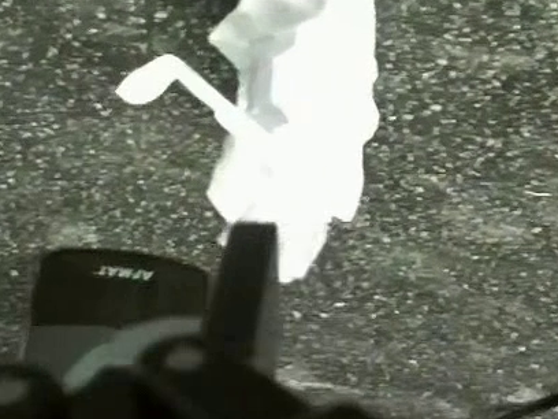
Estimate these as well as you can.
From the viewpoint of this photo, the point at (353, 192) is 40.8 cm away.
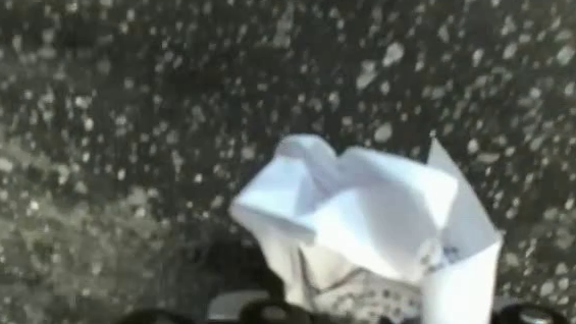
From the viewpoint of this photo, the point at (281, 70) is 15.4 cm away.
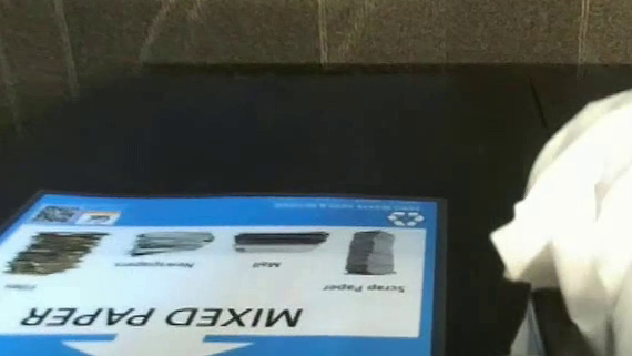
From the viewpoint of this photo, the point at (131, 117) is 79.3 cm away.
